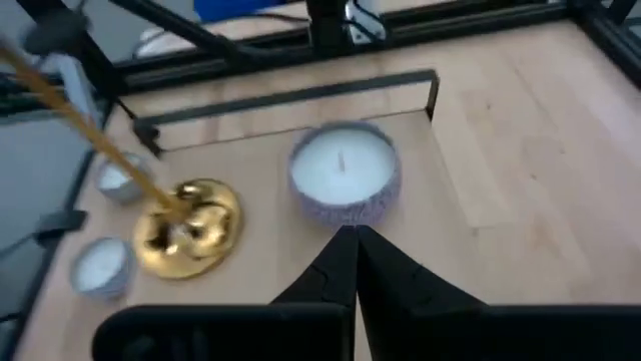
Input: Give the 3D distance separating point (345, 204) and the white jar candle at (344, 170). Give it in m. Digits only.
Output: 0.020
Input: Order point (155, 99) and point (189, 254) by distance to the camera: which is closest?
Output: point (189, 254)
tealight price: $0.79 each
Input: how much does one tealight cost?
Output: one tealight costs $0.79.
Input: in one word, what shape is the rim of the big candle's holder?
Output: round
Input: what depth is the white jar candle at (344, 170) at
Give it in m. Digits only.
Output: 0.172
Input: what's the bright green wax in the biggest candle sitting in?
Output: the wax is white, not green; it's in a bowl-like holder
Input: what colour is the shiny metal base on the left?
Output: gold
Input: Say the depth of point (237, 175). Give it in m. Digits only.
Output: 0.218
